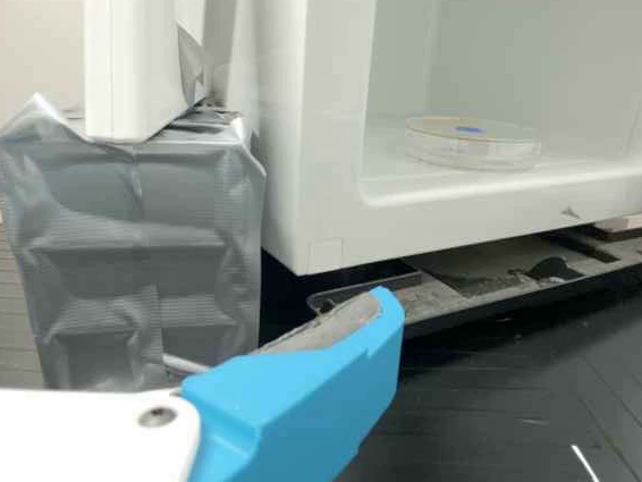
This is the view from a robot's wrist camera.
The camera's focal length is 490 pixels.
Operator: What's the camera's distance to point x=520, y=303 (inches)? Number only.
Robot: 10.9
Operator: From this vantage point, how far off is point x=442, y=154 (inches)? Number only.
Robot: 12.7
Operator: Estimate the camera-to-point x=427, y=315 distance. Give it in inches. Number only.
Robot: 9.7
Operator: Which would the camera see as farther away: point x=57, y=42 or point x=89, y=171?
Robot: point x=57, y=42
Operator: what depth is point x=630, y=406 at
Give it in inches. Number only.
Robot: 8.6
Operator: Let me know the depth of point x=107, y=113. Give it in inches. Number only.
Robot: 6.3
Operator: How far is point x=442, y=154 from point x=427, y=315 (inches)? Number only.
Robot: 4.9
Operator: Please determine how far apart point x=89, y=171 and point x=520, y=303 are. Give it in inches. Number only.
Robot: 8.9
